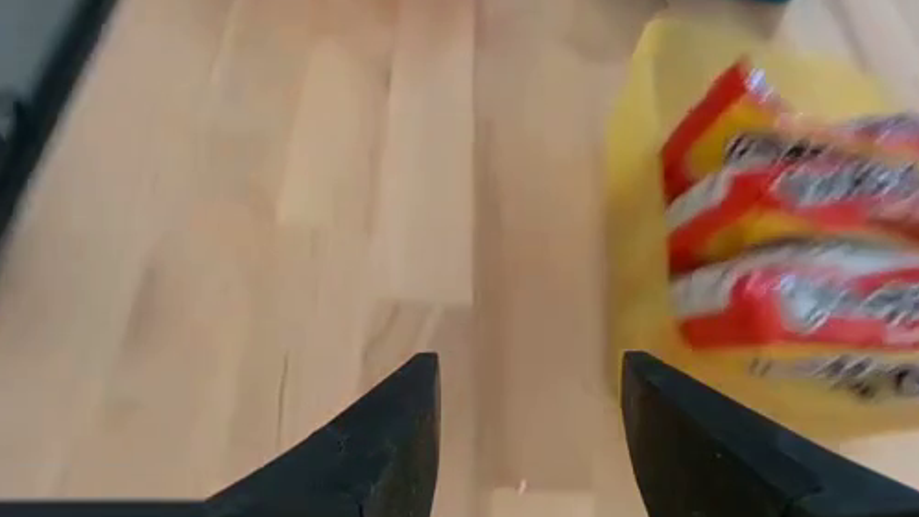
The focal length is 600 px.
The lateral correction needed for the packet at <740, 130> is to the right.
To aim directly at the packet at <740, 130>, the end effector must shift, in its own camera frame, up.
